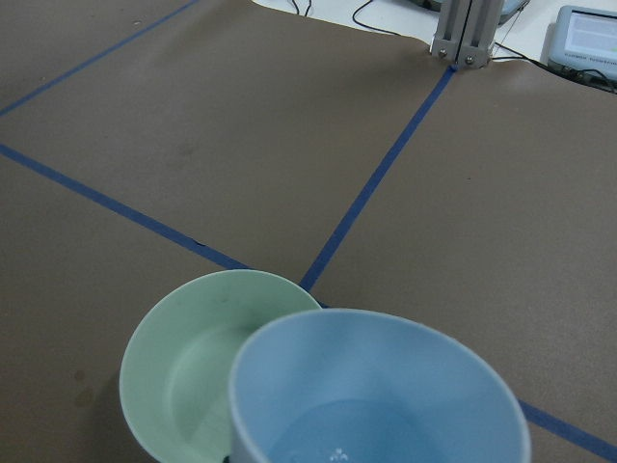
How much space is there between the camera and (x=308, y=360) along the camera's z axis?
158 mm

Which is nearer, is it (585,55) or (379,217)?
(379,217)

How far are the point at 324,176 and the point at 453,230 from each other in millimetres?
125

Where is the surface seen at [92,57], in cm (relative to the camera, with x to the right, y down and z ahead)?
(-27.8, -22.1, 57.0)

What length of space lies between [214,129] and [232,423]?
388 millimetres

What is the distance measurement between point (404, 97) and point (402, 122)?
4.7 cm

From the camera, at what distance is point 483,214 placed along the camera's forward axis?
0.38 metres

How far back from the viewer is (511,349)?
0.30 meters

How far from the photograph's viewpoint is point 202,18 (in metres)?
0.63

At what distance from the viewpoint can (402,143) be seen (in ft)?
1.45

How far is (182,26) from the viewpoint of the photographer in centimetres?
62.0

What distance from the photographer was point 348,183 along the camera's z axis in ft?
1.33

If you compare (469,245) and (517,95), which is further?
(517,95)

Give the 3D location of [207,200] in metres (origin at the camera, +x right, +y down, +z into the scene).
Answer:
(-0.090, -0.026, 0.395)

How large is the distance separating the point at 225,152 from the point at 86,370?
0.759 feet

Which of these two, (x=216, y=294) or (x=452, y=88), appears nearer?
(x=216, y=294)

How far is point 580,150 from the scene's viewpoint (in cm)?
42.7

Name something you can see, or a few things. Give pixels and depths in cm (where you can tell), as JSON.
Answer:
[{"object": "blue bowl", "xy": [376, 385], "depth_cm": 16.1}, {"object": "water", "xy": [337, 452]}]
